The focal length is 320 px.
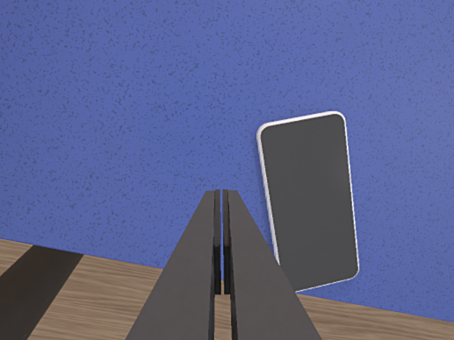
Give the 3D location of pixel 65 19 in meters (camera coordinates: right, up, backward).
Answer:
(-0.120, 0.112, -0.233)

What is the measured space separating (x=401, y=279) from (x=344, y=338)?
1.122m

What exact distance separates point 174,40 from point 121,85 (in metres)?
0.055

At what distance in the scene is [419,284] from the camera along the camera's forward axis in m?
0.323

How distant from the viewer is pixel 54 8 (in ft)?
0.756

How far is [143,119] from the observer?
255mm

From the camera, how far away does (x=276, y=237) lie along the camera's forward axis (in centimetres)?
28.3

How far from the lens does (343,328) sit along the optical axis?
124.2 centimetres

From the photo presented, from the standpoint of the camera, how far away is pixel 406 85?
27.6cm

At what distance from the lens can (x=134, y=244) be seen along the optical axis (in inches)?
10.92

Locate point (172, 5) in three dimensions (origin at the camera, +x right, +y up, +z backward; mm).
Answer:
(-42, 127, -239)

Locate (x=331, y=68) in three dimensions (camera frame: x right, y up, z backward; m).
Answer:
(0.088, 0.086, -0.265)

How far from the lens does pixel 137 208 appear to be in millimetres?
271

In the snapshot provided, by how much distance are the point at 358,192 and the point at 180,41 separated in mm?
205

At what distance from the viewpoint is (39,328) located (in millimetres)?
1090

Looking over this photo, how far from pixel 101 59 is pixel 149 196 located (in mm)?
115
